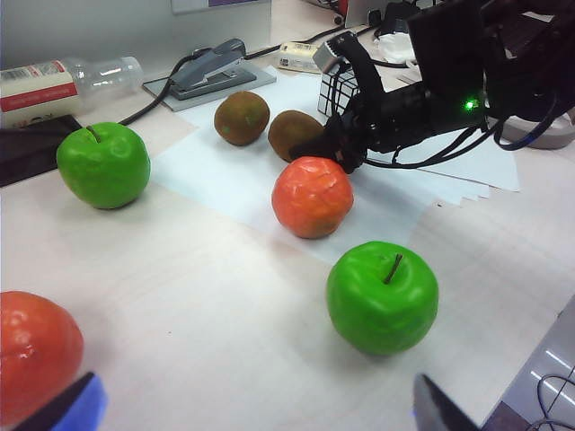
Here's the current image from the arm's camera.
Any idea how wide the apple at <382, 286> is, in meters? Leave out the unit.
0.078
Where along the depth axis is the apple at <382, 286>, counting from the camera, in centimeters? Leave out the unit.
28.1
